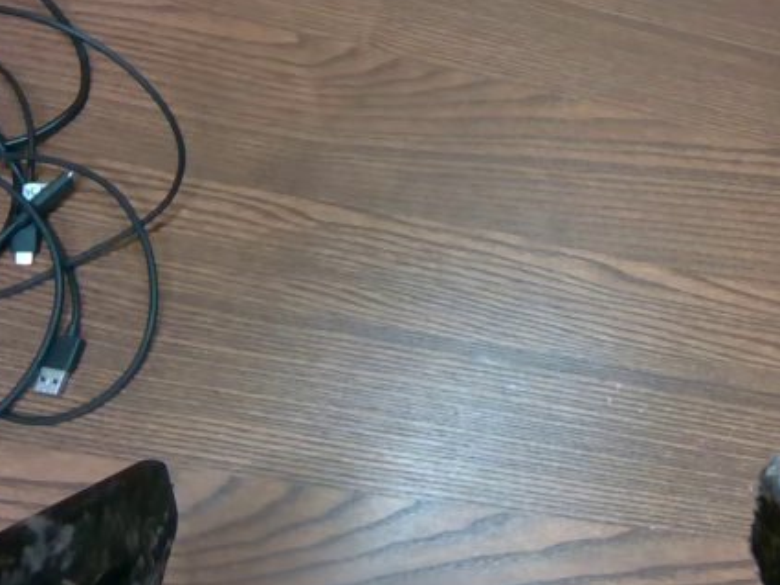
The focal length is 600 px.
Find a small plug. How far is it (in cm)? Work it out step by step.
Pixel: (61, 360)
Edges: (47, 392), (71, 336)
Apparent span = sqrt((71 - 47)^2 + (392 - 336)^2) = 61 px
Real span: about 2.9 cm
Distance = focal length * real span / apparent span = 600 * 2.9 / 61 = 28.5 cm
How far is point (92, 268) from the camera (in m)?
0.320
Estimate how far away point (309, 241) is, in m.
0.350
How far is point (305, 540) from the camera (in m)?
0.295
